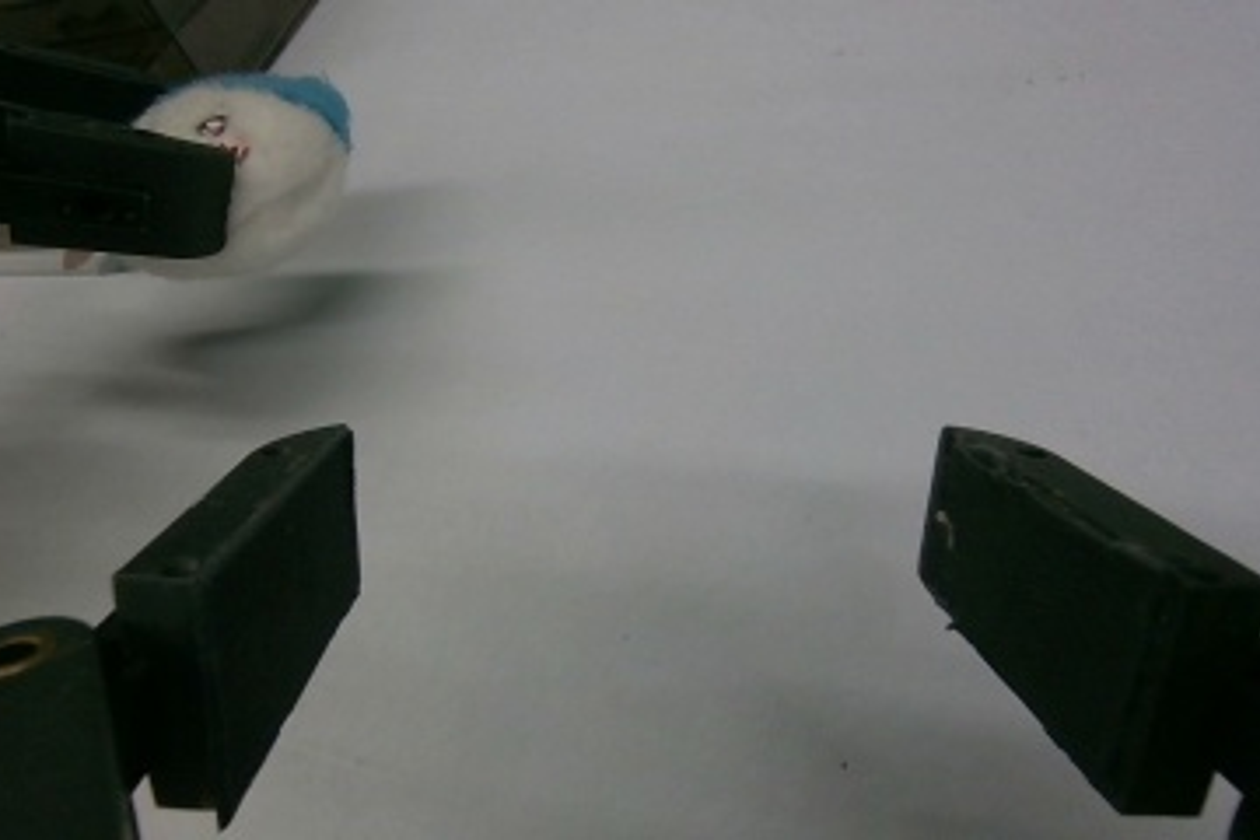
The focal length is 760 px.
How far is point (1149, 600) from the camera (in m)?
0.063
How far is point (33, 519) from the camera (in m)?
0.200
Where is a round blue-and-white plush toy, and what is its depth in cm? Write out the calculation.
Location: (271, 117)
Edge pixels: (238, 75), (238, 274)
Size in the image = 274 - 75 = 199 px
Real size ≈ 4.7 cm
Distance from the camera = focal length × real size / size in the image = 760 × 4.7 / 199 = 17.9 cm
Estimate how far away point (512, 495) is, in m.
0.165
